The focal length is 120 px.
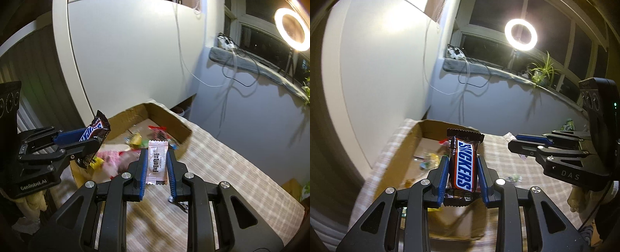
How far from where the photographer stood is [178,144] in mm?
296

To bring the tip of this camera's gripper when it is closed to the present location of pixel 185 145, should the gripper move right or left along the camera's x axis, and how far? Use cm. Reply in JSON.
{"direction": "right", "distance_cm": 6.4}

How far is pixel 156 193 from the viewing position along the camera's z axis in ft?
0.701

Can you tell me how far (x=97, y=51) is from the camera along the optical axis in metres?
0.247

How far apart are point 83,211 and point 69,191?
0.257 metres

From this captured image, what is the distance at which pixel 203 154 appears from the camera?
10.81 inches

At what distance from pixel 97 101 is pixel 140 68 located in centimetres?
17.9

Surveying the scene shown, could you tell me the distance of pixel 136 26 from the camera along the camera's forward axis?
271mm

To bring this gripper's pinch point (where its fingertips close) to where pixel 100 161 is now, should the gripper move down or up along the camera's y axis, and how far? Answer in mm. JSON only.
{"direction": "down", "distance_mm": 42}

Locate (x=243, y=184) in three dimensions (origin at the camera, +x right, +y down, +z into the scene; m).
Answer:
(0.213, 0.149, 0.200)

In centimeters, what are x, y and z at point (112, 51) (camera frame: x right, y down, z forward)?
(-11.9, -19.9, 27.6)

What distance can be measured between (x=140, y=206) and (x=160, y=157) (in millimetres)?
148

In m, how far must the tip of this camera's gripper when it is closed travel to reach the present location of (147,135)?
0.195

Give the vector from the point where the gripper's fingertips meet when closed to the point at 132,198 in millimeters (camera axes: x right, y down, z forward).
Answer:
(-16, 13, -64)

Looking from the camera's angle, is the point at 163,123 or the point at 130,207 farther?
the point at 163,123

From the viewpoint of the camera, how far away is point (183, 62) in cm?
49.7

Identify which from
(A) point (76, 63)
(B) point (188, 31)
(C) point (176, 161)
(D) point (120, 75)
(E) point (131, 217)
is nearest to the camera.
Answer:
(C) point (176, 161)

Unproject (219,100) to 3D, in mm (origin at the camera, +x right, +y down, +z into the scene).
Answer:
(381, -133, 636)

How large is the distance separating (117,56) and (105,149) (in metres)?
0.255

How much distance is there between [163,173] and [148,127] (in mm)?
234

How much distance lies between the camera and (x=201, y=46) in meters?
0.519

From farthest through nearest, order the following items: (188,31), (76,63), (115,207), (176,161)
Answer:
(188,31), (76,63), (176,161), (115,207)

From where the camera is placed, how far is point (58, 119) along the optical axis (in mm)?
358

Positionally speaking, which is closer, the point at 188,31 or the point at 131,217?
the point at 131,217

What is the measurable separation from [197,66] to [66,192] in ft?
2.518

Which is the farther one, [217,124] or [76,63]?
[217,124]

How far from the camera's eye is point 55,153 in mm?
87
